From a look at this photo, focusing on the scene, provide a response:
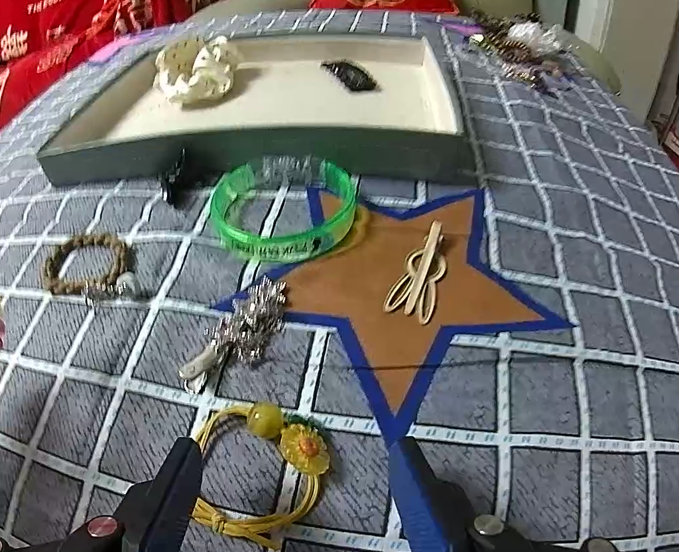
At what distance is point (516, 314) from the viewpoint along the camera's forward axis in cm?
17.7

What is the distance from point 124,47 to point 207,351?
0.623 m

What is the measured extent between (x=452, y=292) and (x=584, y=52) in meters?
0.861

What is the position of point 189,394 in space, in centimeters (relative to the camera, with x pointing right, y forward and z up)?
(-6.1, 15.3, -4.7)

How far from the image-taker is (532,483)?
0.128 meters

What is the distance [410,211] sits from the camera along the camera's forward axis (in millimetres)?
221

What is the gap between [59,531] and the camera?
0.109m

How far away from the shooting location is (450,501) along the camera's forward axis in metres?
0.079

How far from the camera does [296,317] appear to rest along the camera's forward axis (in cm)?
17.6

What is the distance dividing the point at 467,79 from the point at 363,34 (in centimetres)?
10.8

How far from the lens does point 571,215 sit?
22.6cm

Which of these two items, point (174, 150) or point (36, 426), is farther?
point (174, 150)

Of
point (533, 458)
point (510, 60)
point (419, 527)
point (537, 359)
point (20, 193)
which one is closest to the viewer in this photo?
point (419, 527)

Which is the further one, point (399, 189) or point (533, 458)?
point (399, 189)

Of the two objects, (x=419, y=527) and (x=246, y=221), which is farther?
(x=246, y=221)

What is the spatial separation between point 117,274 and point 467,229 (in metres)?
0.186

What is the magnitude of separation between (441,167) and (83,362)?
0.218 metres

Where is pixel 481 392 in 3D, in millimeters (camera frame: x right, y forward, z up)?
(58, 153, -45)

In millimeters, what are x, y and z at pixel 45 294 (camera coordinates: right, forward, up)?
(-166, 189, -4)

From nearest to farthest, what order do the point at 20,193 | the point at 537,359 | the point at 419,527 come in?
1. the point at 419,527
2. the point at 537,359
3. the point at 20,193

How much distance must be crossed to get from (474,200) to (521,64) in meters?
0.313

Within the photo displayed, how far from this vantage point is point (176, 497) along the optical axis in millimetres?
78

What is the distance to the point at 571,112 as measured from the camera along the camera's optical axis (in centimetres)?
33.5
